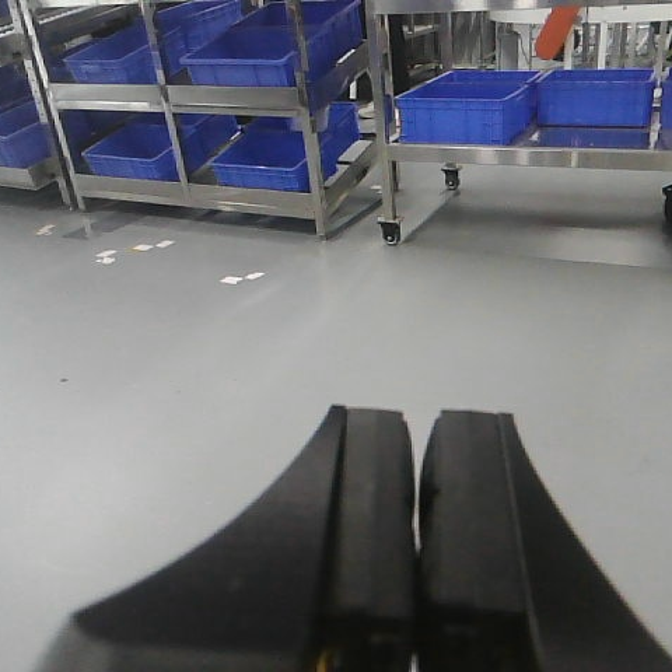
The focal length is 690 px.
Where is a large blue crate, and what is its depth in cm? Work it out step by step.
Location: (613, 97)
Edges: (538, 98), (653, 98)
Size in the image = 653 − 538 = 115 px
Physical size ≈ 39.2 cm
Depth = focal length × physical size ÷ size in the image = 690 × 39.2 ÷ 115 = 235.2 cm
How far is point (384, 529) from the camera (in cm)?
9.2
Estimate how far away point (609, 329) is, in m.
1.896
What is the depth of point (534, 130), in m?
2.473
